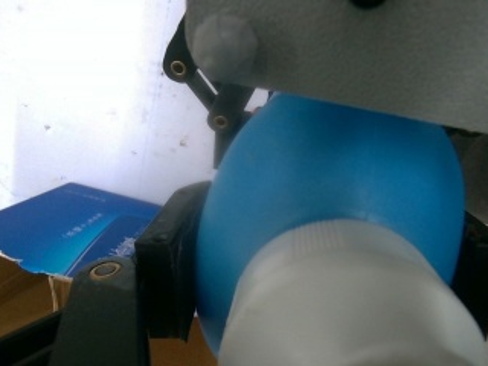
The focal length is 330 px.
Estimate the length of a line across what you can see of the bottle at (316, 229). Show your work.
Real size ≈ 6.1 cm
Endpoints: (200, 229), (461, 229)
Size in pixels = 461 − 200 = 261 px
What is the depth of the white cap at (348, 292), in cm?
5.3
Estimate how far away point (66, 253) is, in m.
0.26
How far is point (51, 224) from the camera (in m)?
0.29
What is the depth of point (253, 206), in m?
0.07
